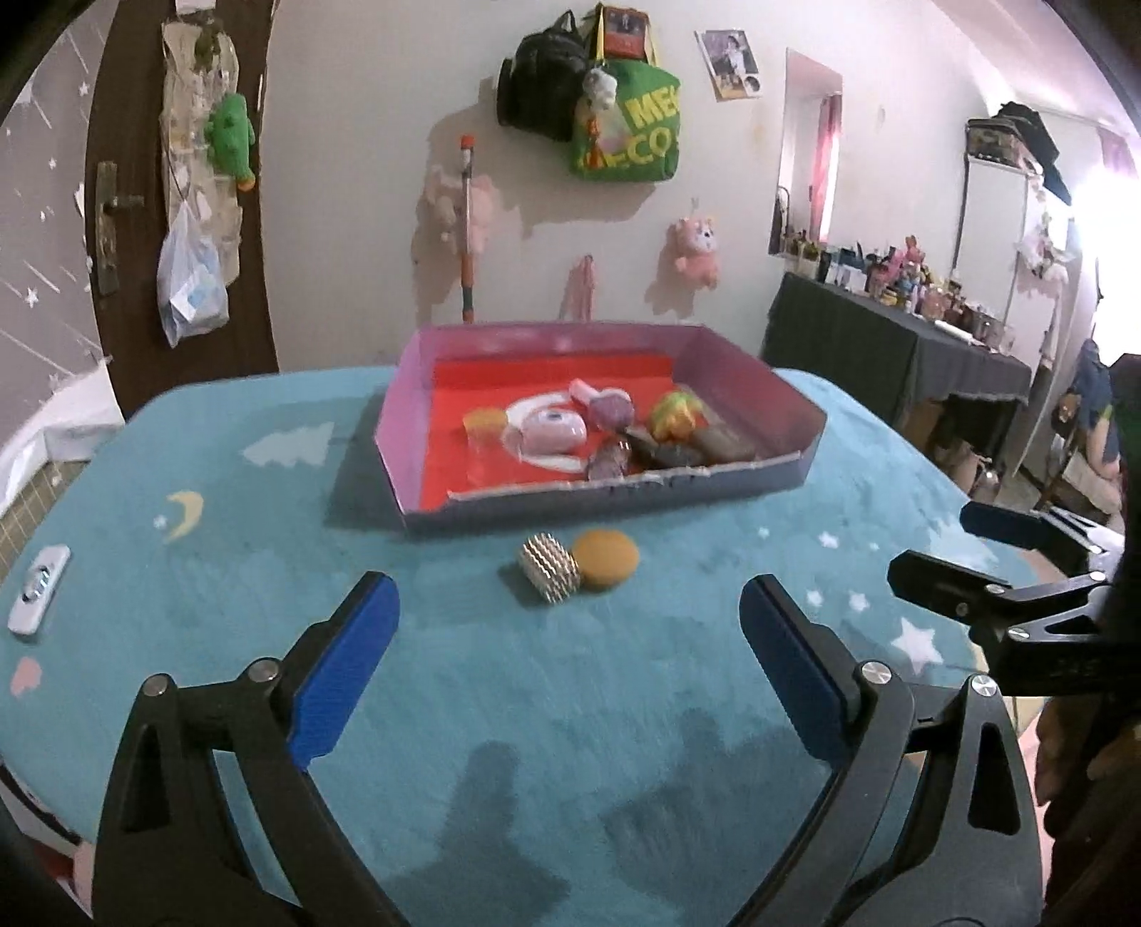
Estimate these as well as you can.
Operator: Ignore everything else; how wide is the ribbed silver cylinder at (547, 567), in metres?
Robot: Around 0.026m.
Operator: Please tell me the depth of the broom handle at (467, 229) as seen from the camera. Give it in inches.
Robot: Around 42.5in.
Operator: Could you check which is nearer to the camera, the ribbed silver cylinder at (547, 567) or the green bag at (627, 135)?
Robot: The ribbed silver cylinder.
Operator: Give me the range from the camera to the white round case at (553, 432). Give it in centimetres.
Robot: Around 33.7cm.
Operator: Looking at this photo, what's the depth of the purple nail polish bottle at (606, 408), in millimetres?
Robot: Around 384mm.
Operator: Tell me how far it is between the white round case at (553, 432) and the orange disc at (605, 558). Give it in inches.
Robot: Around 5.0in.
